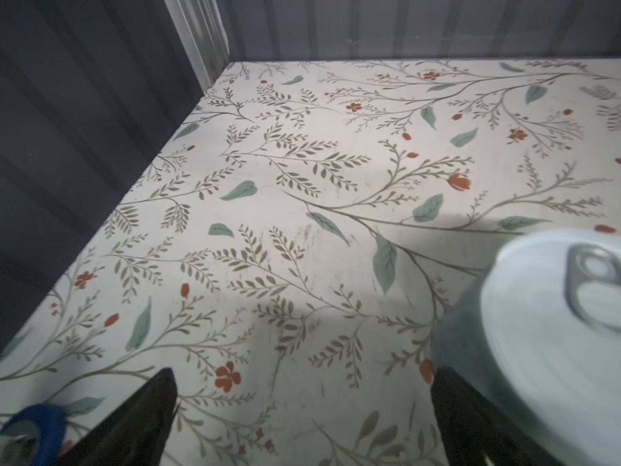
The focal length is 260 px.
**Depth of the floral mat at 294,193 from the viewer, in centimetres? A rough figure will do. Say it as you would aloud.**
twenty-one centimetres

**The pale blue can at 576,343 or point 574,115, farther from camera?**
point 574,115

**Could you estimate how far point 558,16 is from the camera, in centimetres? A rough figure will do. Say it as you would aloud.**
twenty-nine centimetres

**Find the distance between point 540,342 and the floral mat at 294,193. Give it in centimetres. A rough figure will do. Say it as you would aloud.**
seventeen centimetres

**Of point 125,107 and point 565,278, which lies nearer to the camera?**
point 565,278

**quick q: point 535,106 farther from cam than point 594,432?**
yes

